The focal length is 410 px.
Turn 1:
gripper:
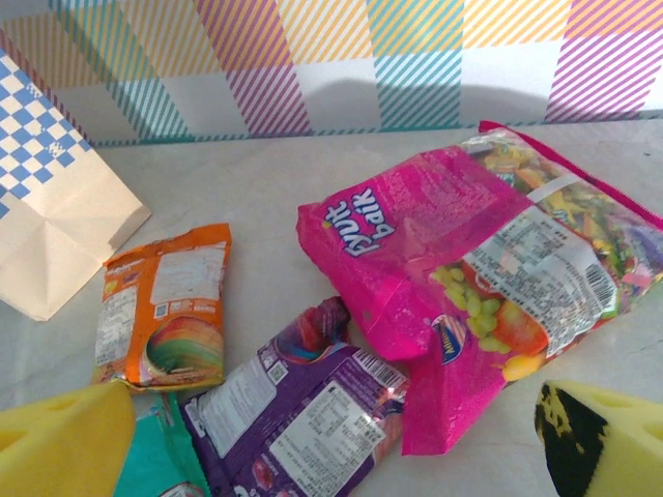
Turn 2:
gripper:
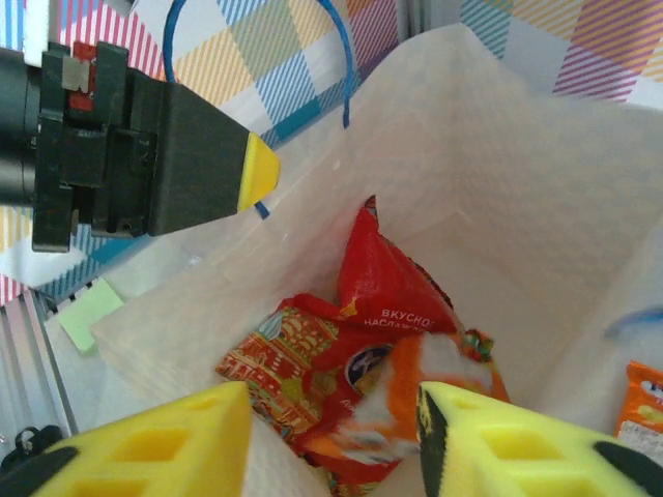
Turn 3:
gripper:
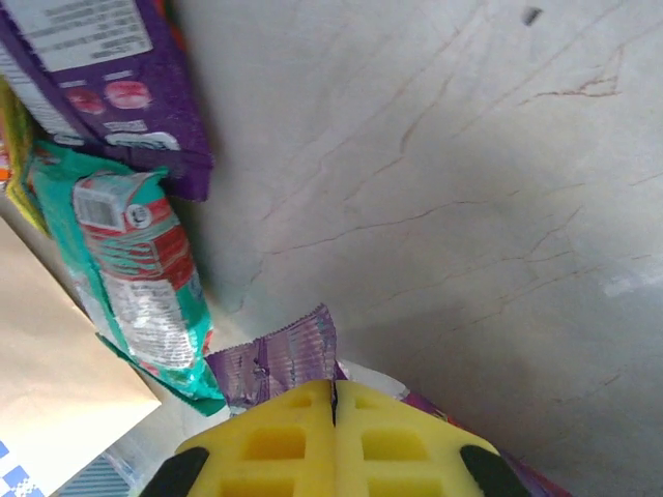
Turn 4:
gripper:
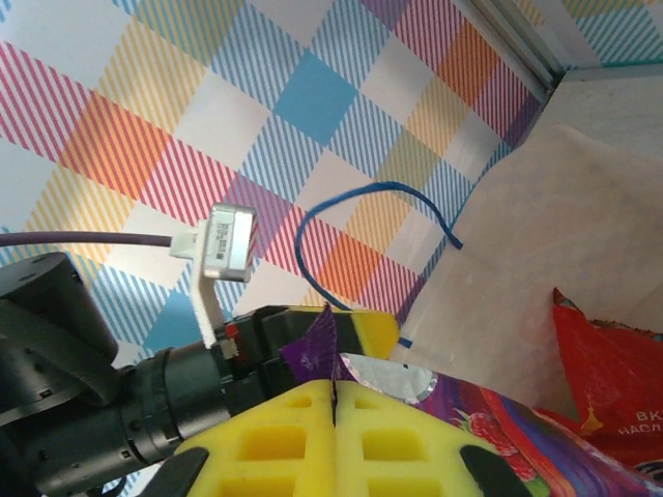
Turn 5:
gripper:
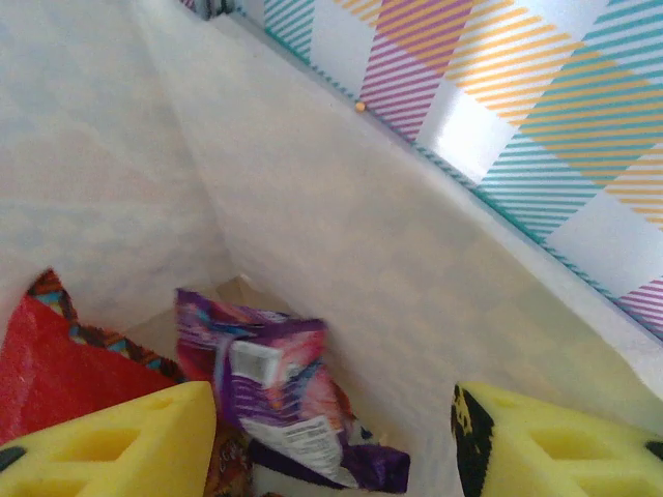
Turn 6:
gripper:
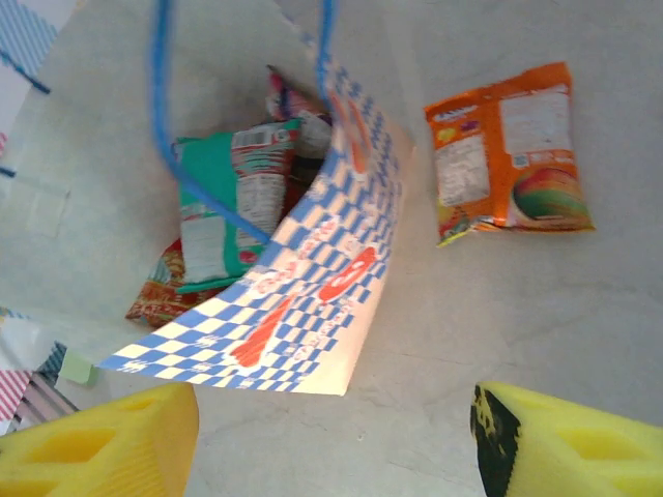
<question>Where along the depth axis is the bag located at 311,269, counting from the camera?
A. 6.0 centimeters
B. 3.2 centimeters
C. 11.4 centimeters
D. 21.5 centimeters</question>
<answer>D</answer>
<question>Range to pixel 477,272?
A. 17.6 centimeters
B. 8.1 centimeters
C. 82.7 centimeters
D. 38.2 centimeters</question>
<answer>D</answer>
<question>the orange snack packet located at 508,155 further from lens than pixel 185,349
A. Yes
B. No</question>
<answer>A</answer>
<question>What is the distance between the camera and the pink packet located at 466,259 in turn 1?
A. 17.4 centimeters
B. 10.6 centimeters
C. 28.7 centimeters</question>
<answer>C</answer>
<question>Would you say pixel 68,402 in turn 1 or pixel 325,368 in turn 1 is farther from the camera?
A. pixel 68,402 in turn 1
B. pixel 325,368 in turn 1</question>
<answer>B</answer>
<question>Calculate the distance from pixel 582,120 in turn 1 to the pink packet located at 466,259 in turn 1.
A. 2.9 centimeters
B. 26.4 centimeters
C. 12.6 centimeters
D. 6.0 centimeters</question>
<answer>B</answer>
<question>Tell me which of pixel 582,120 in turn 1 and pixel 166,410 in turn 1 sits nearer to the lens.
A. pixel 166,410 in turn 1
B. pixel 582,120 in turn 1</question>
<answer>A</answer>
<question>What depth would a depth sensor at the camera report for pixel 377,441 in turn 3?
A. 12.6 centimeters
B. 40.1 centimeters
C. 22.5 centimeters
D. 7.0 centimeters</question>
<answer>D</answer>
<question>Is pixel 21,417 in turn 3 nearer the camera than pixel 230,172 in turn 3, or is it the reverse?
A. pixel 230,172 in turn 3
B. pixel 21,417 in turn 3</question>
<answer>A</answer>
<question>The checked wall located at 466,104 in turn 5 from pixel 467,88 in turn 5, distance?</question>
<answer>1.5 centimeters.</answer>
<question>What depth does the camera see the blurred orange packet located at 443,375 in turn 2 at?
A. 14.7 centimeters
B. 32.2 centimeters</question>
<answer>B</answer>
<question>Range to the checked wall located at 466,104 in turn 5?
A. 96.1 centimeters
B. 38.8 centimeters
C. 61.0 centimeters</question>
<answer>B</answer>
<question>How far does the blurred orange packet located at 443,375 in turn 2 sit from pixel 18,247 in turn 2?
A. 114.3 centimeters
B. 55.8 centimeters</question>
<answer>B</answer>
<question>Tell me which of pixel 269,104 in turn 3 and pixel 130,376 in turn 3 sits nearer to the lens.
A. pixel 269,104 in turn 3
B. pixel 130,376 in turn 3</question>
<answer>A</answer>
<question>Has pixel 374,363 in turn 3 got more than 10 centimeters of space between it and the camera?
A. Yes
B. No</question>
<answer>A</answer>
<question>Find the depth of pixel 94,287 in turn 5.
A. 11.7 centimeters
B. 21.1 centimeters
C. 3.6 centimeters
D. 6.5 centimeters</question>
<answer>B</answer>
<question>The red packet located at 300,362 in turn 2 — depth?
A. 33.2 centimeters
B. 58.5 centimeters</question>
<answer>A</answer>
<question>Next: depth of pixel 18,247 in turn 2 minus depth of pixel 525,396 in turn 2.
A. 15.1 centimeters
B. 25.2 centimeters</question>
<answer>A</answer>
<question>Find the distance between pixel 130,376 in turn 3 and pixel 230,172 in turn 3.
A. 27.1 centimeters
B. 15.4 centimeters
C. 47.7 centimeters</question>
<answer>A</answer>
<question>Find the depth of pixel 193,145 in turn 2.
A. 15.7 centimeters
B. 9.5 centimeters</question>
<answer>A</answer>
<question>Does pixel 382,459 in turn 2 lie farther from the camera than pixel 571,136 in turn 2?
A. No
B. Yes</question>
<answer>B</answer>
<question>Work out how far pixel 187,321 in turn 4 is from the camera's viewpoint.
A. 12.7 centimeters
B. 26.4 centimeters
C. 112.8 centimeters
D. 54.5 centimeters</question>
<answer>D</answer>
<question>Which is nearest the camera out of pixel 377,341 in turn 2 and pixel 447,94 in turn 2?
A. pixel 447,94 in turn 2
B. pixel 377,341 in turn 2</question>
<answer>A</answer>
